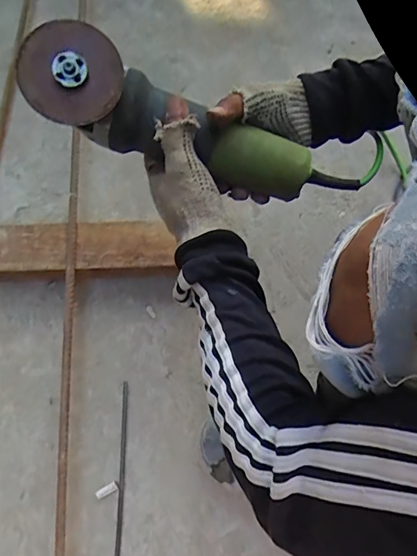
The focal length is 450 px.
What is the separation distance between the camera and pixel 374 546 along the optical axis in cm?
20.6

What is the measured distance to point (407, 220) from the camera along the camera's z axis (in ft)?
0.67

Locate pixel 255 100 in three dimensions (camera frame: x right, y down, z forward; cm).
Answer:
(4.6, -17.1, 42.9)

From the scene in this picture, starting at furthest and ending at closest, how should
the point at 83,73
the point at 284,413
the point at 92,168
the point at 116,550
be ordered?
the point at 92,168, the point at 116,550, the point at 83,73, the point at 284,413

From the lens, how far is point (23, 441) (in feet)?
2.07

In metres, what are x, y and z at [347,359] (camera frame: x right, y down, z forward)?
(0.070, 0.041, 0.225)

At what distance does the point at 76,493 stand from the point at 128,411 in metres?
0.13

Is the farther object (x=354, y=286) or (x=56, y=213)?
(x=56, y=213)

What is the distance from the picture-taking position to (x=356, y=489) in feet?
0.70

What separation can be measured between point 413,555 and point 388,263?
4.93 inches

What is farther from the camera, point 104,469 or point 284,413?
point 104,469

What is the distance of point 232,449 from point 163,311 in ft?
1.28

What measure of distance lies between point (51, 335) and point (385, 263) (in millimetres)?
571

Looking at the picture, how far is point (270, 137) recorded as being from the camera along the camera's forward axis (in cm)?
43.6

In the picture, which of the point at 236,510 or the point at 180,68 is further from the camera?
the point at 180,68

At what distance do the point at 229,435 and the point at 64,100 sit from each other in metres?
0.31

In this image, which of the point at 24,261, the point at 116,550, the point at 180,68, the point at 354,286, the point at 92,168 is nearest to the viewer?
the point at 354,286

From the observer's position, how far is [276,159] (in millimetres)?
448

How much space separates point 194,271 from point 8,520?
1.526 ft

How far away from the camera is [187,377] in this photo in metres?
0.65

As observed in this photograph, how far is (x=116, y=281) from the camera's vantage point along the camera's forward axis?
689 mm

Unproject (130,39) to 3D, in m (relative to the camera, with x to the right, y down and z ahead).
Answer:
(-0.140, -0.429, 0.800)

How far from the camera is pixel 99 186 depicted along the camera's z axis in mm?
726
